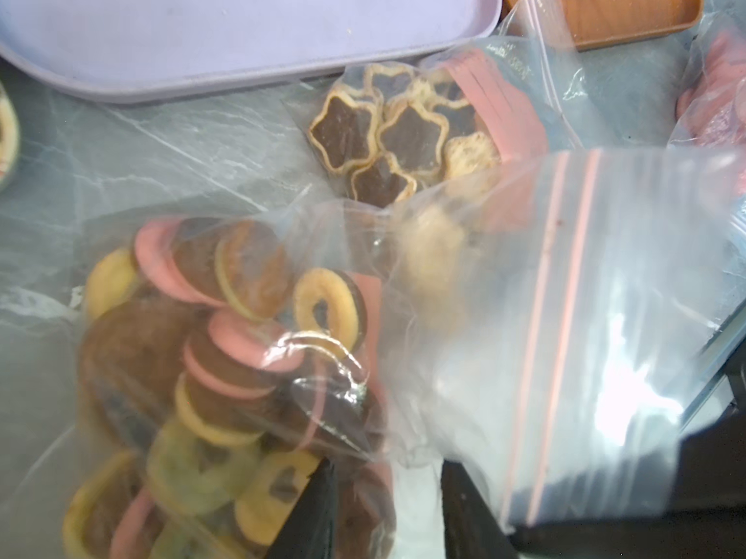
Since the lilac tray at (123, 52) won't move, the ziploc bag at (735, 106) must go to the left in the image to meet it.
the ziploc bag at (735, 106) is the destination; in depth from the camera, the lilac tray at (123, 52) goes farther
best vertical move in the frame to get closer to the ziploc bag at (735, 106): up
